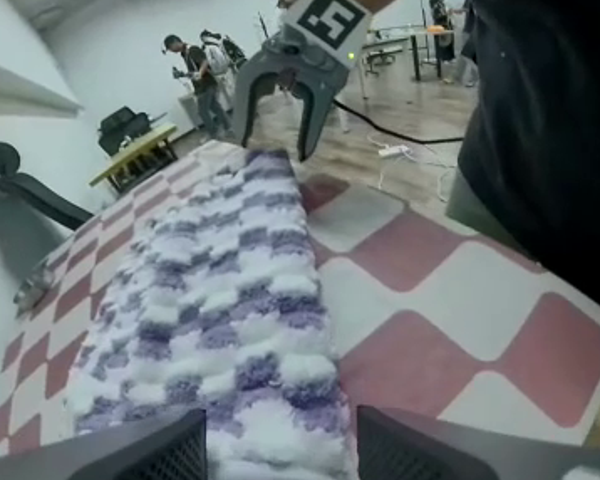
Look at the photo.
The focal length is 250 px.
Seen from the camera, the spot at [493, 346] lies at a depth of 13.2 cm.
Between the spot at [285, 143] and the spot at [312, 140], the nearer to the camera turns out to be the spot at [312, 140].
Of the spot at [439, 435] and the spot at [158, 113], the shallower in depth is the spot at [439, 435].
